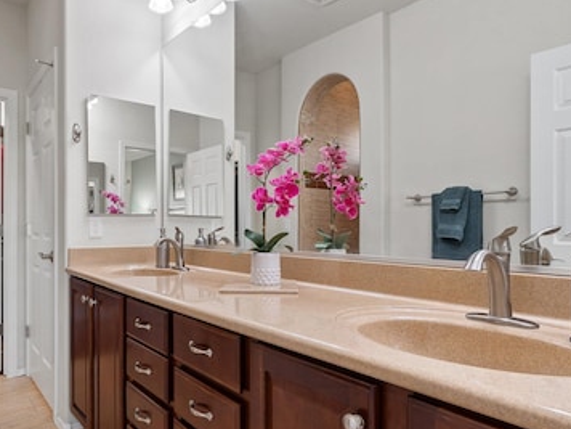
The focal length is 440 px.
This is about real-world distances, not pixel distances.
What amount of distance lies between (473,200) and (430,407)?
2.48ft

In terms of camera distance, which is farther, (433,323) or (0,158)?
(0,158)

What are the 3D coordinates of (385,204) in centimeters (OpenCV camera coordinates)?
(31, -3, 145)

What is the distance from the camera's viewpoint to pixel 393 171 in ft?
4.71

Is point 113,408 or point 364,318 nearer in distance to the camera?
point 364,318

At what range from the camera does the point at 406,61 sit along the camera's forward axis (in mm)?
1424

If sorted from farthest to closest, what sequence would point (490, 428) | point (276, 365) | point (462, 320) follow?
1. point (462, 320)
2. point (276, 365)
3. point (490, 428)

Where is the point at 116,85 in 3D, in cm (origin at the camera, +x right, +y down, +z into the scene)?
(-96, -72, 245)

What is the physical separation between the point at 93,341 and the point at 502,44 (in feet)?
5.98

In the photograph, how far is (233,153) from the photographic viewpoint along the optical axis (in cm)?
212

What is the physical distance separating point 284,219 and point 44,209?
167 centimetres

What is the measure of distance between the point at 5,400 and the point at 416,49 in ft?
9.39

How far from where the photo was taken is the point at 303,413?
0.84 metres

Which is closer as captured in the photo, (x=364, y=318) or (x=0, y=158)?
(x=364, y=318)

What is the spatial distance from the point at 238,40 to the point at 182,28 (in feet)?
1.99

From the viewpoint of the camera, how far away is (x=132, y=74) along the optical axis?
2518 millimetres

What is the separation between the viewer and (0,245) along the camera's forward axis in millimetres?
2957

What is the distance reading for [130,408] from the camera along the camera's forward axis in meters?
1.51

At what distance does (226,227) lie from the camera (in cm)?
221

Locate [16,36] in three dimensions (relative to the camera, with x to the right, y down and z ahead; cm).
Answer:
(-194, -128, 308)

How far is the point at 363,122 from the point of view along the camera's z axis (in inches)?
60.1

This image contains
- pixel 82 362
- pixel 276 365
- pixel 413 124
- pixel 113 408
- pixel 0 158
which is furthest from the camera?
pixel 0 158

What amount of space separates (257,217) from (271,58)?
67 cm
